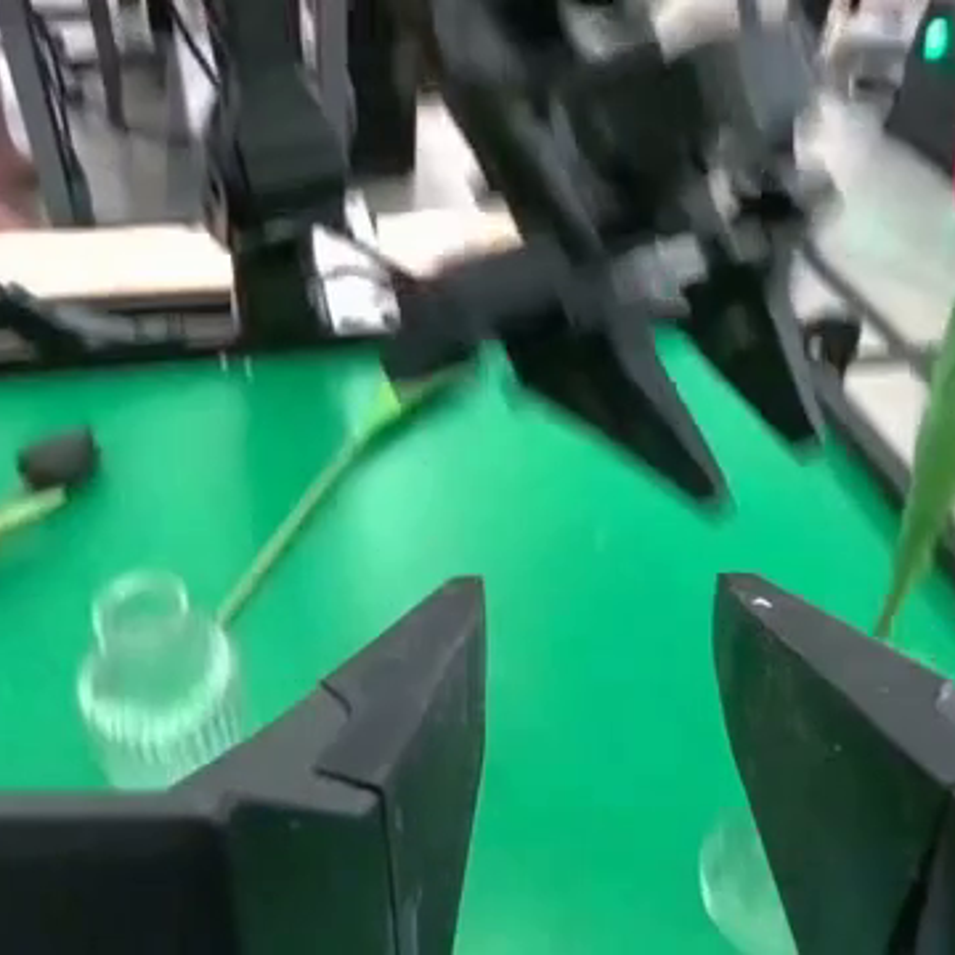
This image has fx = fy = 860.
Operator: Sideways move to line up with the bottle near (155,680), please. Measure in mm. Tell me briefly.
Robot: Estimate: 136 mm to the left.
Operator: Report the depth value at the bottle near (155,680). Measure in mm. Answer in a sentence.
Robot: I'd say 309 mm.
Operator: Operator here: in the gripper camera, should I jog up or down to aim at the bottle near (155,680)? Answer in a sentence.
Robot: Head down to aim at the bottle near (155,680).
